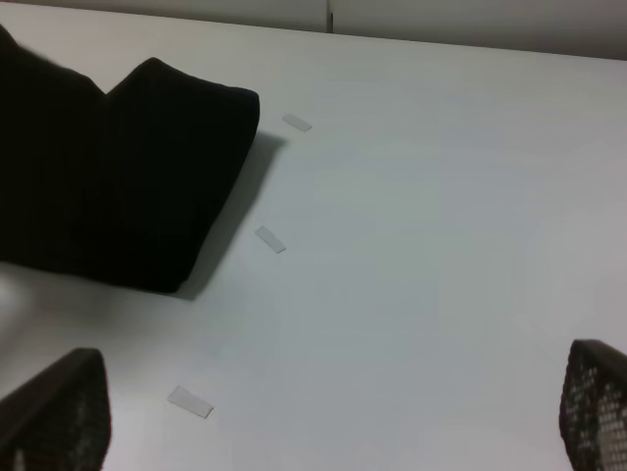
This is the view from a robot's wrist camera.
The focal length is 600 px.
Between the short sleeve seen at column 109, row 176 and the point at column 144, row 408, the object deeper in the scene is the short sleeve seen at column 109, row 176.
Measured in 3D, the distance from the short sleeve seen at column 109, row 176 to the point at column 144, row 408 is 17.4 centimeters.
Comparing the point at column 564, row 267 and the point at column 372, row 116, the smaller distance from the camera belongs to the point at column 564, row 267.
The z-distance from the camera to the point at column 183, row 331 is 43.1 centimeters.
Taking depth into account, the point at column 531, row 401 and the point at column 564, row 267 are 12.2 centimeters apart.
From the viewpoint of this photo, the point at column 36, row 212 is 45.0 centimeters away.
